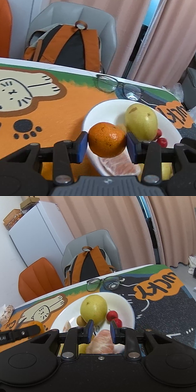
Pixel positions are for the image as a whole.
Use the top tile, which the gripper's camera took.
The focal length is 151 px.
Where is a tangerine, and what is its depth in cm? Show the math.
Pixel: (106, 140)
Endpoints: (107, 122), (107, 158)
Size in the image = 158 - 122 = 36 px
True size ~ 3.4 cm
Distance = focal length * true size / size in the image = 151 * 3.4 / 36 = 14.3 cm
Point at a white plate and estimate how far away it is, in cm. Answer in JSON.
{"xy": [102, 111], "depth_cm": 28.4}
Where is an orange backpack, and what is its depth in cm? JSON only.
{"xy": [66, 47], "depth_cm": 61.3}
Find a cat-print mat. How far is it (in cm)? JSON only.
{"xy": [48, 126], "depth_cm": 25.6}
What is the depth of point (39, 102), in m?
0.29
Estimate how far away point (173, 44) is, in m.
1.57
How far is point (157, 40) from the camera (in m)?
1.49
